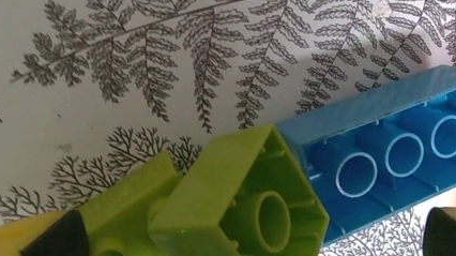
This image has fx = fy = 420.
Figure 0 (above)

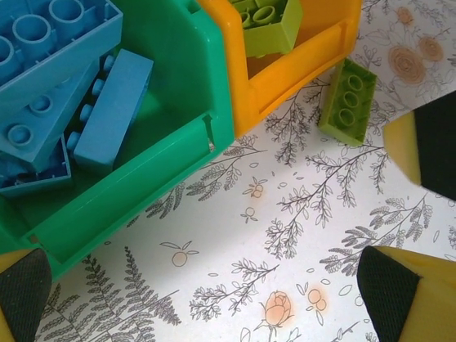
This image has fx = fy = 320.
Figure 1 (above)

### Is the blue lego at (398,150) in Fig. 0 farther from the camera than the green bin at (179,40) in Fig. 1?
No

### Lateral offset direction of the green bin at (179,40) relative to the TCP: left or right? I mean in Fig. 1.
left

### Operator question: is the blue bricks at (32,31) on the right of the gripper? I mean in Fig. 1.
No

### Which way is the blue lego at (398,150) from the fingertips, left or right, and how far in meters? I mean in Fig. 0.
right 0.044

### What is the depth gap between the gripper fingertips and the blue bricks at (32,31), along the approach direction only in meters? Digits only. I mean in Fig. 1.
0.061

